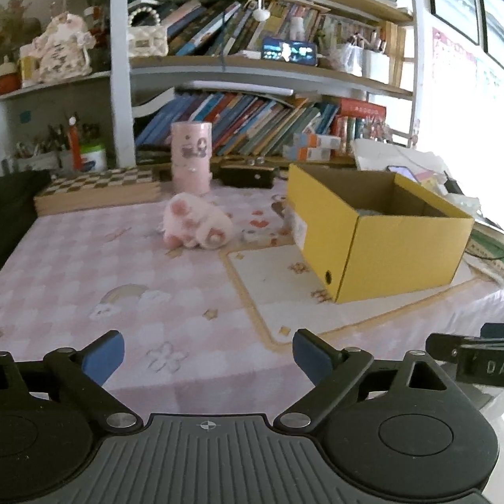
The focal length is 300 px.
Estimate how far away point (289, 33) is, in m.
0.633
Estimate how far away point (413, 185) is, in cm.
43.2
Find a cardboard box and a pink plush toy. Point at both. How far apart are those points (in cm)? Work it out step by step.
Cardboard box: pixel (410, 248), depth ≈ 30.6 cm
Pink plush toy: pixel (193, 222), depth ≈ 41.8 cm
Gap across the image ≈ 27.2 cm
Depth gap = 41.8 - 30.6 = 11.2 cm
Total distance = √(gap across the image² + depth gap²) = √(27.2² + 11.2²) = 29.4 cm
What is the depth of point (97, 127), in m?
0.832
